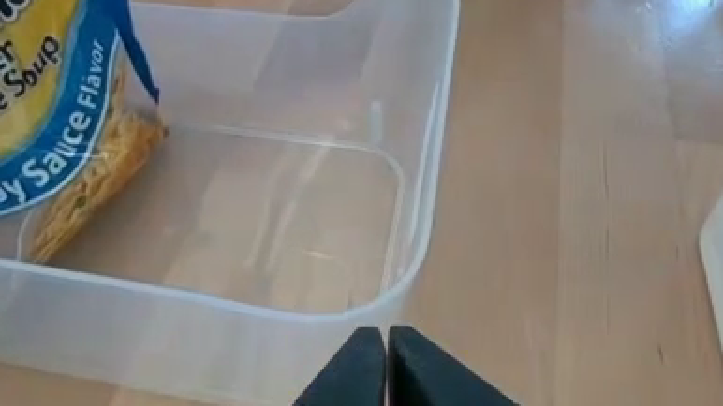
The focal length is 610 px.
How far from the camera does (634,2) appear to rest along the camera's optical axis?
1.110 ft

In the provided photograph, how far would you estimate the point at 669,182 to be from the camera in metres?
0.260

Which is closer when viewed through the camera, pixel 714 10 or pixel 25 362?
pixel 25 362

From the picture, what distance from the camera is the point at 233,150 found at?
26.7 cm

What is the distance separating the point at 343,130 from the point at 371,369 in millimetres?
200

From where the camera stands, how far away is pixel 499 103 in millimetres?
288

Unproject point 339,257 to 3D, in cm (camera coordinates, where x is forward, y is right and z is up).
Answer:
(23.4, -0.9, -2.1)

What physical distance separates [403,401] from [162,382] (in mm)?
128

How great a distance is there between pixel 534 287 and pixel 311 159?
4.17 inches

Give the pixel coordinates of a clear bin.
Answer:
(280, 257)

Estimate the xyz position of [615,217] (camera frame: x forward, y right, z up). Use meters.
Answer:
(0.249, 0.101, -0.006)

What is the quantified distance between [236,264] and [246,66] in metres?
0.116

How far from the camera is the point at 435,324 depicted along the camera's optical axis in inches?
8.53

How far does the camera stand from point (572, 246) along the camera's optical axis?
24.0cm

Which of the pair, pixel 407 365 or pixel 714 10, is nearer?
pixel 407 365

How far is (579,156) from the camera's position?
26.9 cm

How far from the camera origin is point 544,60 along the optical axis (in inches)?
12.09
